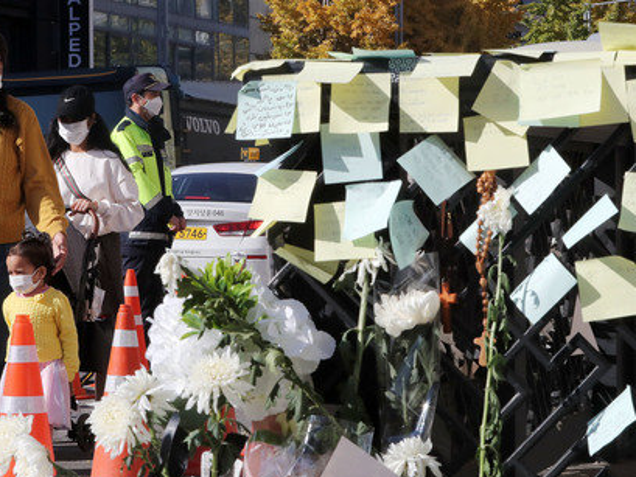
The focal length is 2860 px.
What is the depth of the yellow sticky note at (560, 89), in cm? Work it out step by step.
Edge pixels: (517, 91), (602, 91)
Physical span ~ 19.0 cm
Apparent span = 602 - 517 = 85 px
Distance from the camera = focal length * physical span / apparent span = 2860 * 19.0 / 85 = 639.3 cm
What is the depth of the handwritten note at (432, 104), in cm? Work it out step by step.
Edge pixels: (398, 104), (459, 104)
Physical span ~ 14.1 cm
Apparent span = 459 - 398 = 61 px
Distance from the camera = focal length * physical span / apparent span = 2860 * 14.1 / 61 = 661.1 cm
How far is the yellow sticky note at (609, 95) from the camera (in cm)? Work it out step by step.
Edge pixels: (605, 64), (605, 125)
Physical span ~ 13.6 cm
Apparent span = 125 - 64 = 61 px
Distance from the camera = focal length * physical span / apparent span = 2860 * 13.6 / 61 = 637.6 cm
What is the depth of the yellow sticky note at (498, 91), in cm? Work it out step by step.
Edge pixels: (497, 60), (497, 123)
Physical span ~ 14.4 cm
Apparent span = 123 - 60 = 63 px
Distance from the camera = focal length * physical span / apparent span = 2860 * 14.4 / 63 = 653.7 cm
